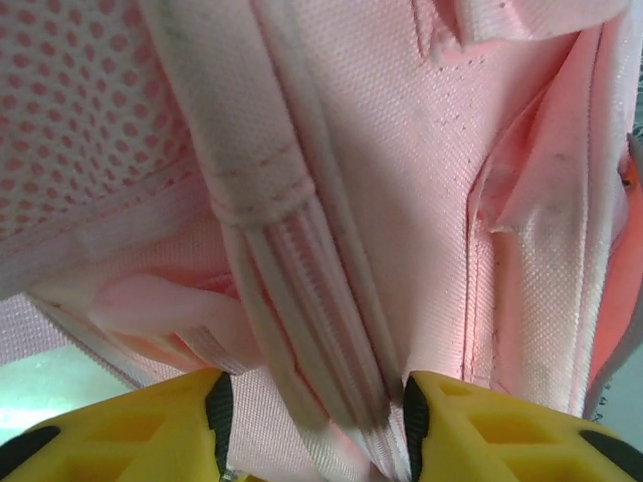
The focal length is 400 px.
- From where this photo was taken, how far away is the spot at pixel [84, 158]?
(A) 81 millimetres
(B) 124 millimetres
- A
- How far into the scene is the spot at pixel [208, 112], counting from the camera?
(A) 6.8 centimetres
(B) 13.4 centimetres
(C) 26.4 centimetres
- A
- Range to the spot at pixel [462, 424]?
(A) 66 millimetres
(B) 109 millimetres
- A
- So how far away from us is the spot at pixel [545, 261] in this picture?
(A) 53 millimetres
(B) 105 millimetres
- B
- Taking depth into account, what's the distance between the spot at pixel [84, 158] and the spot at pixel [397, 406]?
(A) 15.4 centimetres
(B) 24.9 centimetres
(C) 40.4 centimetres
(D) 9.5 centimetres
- D
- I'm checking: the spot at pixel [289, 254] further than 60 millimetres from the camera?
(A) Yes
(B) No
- A
